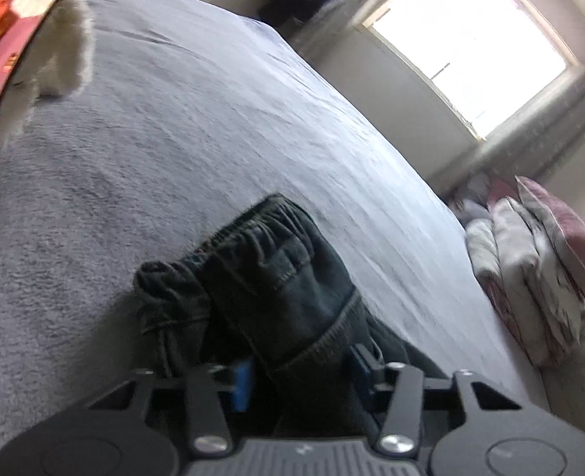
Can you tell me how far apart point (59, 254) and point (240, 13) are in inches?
88.60

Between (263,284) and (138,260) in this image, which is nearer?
(263,284)

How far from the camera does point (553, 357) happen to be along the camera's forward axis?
0.822m

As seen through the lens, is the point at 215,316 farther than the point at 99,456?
Yes

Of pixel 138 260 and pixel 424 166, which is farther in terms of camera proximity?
pixel 424 166

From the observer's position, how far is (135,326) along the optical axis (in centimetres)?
13.6

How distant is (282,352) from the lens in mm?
129

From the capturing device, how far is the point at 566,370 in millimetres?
783

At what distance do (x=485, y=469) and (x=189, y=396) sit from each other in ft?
0.242

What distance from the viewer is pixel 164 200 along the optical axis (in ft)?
0.666

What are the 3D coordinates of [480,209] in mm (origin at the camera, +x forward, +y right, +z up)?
(1781, 1195, 214)

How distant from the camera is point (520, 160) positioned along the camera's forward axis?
6.213ft

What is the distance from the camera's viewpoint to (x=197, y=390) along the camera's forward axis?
0.257 feet

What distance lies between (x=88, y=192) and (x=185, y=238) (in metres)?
0.070

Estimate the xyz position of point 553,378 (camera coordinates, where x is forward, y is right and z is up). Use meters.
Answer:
(0.803, 0.983, -0.493)

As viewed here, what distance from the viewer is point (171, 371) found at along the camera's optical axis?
0.394 feet

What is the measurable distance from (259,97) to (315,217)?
27.7 centimetres

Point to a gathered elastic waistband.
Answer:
[264,227]
